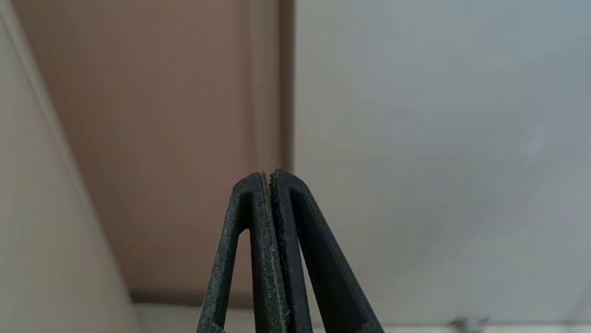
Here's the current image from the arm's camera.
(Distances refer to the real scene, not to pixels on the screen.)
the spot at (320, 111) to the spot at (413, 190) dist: 0.175m.
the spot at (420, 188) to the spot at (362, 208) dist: 0.079m.
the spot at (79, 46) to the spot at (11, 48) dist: 0.094m.
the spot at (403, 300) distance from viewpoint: 0.808m.
